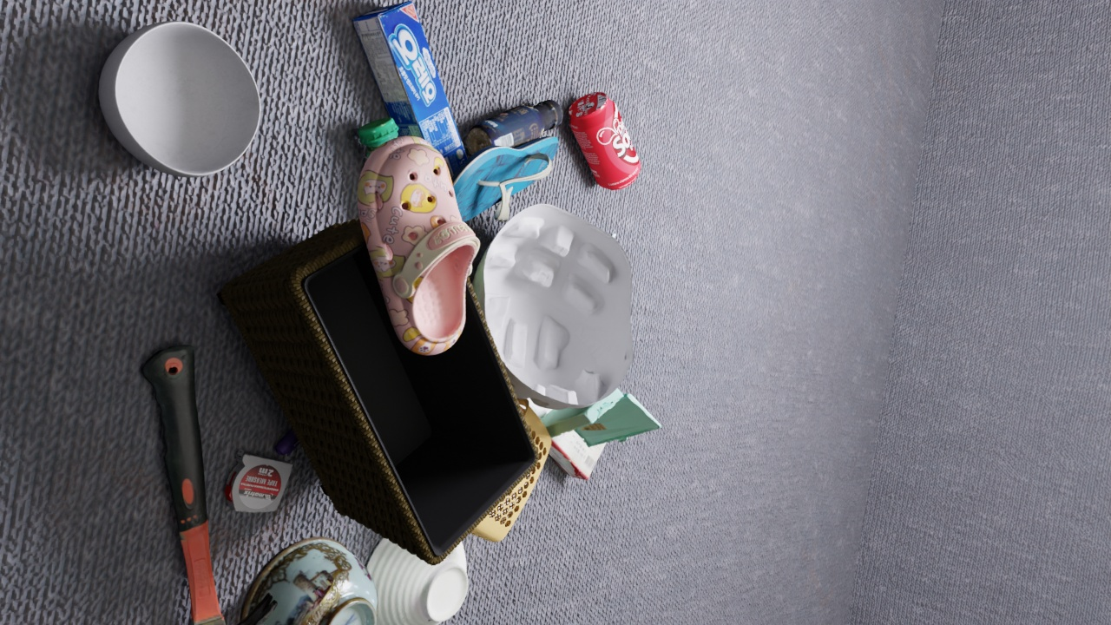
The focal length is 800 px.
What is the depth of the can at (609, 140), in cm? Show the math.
Opposite edges: (583, 96), (626, 186)
Physical span across the view ~ 15.5 cm
Apparent span = sqrt((626 - 583)**2 + (186 - 96)**2) = 100 px
Depth = focal length * physical span / apparent span = 800 * 15.5 / 100 = 124.0 cm
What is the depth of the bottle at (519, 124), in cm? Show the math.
Opposite edges: (464, 144), (562, 111)
Physical span across the view ~ 14.0 cm
Apparent span = sqrt((562 - 464)**2 + (144 - 111)**2) = 103 px
Depth = focal length * physical span / apparent span = 800 * 14.0 / 103 = 108.7 cm
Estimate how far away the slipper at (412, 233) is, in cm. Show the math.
Opposite edges: (388, 140), (453, 345)
Physical span across the view ~ 18.8 cm
Apparent span = sqrt((453 - 388)**2 + (345 - 140)**2) = 215 px
Depth = focal length * physical span / apparent span = 800 * 18.8 / 215 = 70.0 cm
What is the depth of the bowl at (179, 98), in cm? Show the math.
Opposite edges: (98, 98), (260, 99)
Physical span across the view ~ 14.6 cm
Apparent span = sqrt((260 - 98)**2 + (99 - 98)**2) = 162 px
Depth = focal length * physical span / apparent span = 800 * 14.6 / 162 = 72.1 cm
